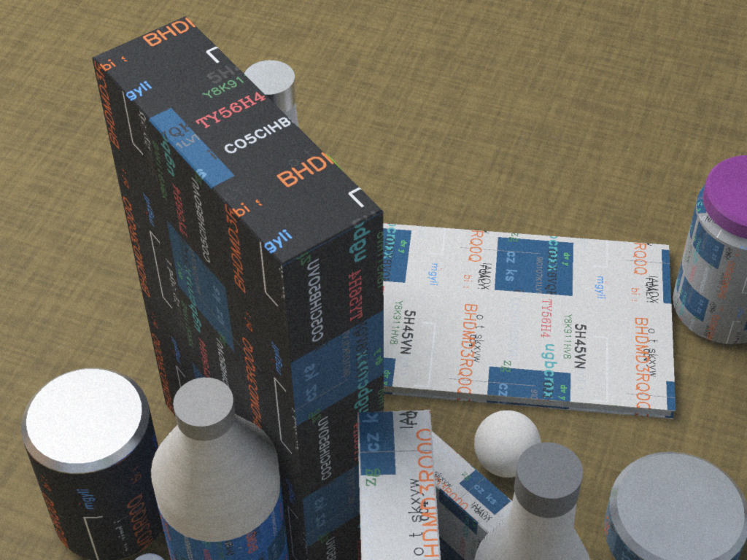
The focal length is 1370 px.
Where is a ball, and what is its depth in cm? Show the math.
Position in the image: (504, 441)
Opposite edges: (485, 467), (523, 415)
Size in pixels = sqrt((523 - 485)^2 + (467 - 415)^2) = 64 px
True size ≈ 4.1 cm
Depth = focal length * true size / size in pixels = 1370 * 4.1 / 64 = 87.8 cm
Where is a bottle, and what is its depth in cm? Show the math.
Position in the image: (218, 481)
Opposite edges: (151, 478), (277, 465)
Size in pixels = sqrt((277 - 151)^2 + (478 - 465)^2) = 127 px
True size ≈ 6.7 cm
Depth = focal length * true size / size in pixels = 1370 * 6.7 / 127 = 72.3 cm
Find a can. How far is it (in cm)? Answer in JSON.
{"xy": [675, 510], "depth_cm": 83.3}
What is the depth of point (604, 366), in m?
0.935
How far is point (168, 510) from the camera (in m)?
0.719
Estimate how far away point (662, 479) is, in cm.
84.7
